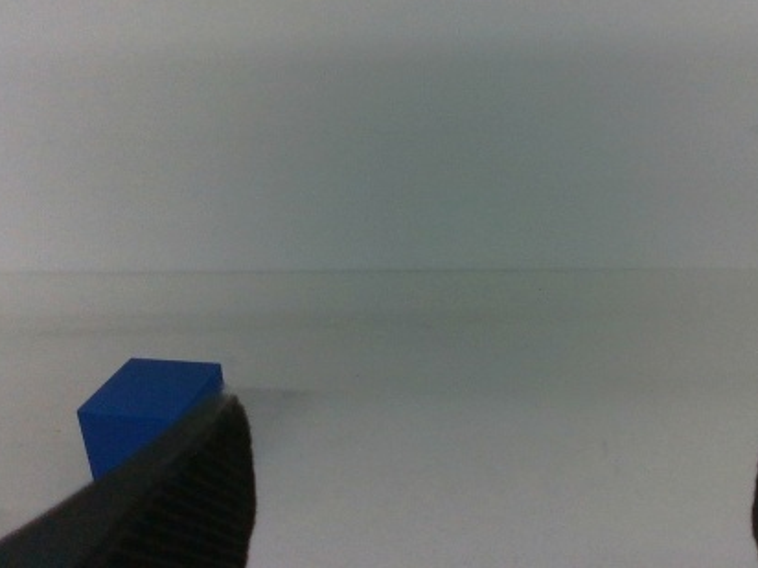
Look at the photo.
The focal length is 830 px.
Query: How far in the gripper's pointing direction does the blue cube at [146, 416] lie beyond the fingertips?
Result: ~23.4 cm
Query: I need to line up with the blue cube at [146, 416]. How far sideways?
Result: 15.3 cm to the left
